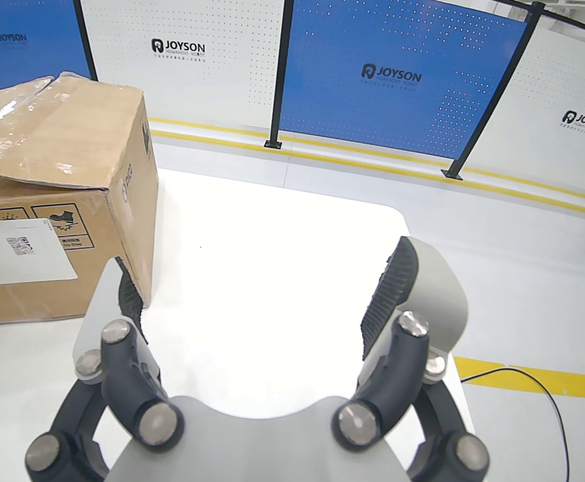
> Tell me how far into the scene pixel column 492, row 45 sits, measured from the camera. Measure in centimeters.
About 168.2 centimeters from the camera.
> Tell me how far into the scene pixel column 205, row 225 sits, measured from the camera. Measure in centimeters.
About 43.7 centimeters from the camera.
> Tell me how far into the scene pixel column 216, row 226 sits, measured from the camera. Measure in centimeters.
About 43.8 centimeters from the camera.
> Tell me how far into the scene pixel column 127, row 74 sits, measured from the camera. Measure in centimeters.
About 192.0 centimeters from the camera.
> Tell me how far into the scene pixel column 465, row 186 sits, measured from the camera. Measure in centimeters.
About 213.9 centimeters from the camera.
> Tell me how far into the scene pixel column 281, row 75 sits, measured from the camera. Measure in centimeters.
About 191.5 centimeters from the camera.
